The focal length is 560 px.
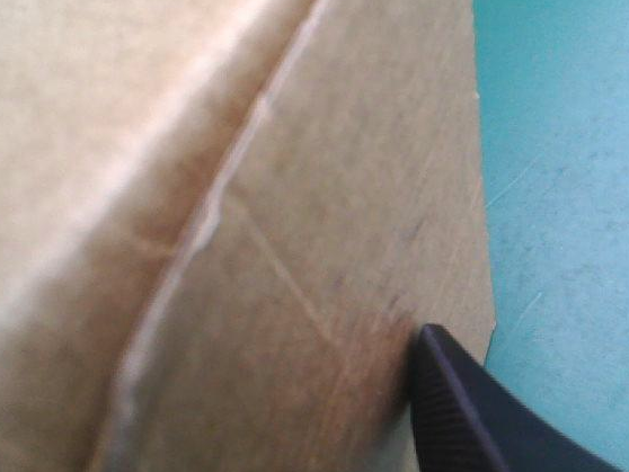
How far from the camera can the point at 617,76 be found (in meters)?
0.235

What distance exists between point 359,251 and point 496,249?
162 millimetres

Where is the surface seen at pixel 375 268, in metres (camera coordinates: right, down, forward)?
(0.010, 0.005, 0.091)

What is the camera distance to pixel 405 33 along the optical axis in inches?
3.13

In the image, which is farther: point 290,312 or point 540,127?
point 540,127

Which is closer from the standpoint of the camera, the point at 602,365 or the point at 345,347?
the point at 345,347

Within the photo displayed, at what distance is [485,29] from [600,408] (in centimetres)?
17.5

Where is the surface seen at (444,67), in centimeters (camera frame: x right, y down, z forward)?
(2.3, -2.9, 9.6)

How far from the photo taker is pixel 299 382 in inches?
3.02

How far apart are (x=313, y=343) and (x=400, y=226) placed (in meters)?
0.029

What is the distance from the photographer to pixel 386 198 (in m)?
0.088

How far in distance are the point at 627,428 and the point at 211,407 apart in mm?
185

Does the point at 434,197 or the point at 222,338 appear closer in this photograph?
the point at 222,338

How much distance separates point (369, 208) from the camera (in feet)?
0.273

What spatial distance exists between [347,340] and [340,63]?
43 millimetres

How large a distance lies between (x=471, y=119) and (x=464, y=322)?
0.064m

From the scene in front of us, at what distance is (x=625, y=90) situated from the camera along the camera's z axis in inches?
9.14

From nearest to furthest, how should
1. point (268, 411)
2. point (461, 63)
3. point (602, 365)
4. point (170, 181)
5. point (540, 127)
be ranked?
point (170, 181) < point (268, 411) < point (461, 63) < point (602, 365) < point (540, 127)

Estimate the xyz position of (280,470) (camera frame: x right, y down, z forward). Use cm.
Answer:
(-0.5, 3.2, 7.8)

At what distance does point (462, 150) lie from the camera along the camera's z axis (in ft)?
0.381

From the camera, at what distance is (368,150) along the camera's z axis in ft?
0.257

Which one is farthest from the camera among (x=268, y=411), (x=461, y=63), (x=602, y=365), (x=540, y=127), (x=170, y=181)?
(x=540, y=127)

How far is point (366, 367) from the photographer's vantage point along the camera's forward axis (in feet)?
0.319
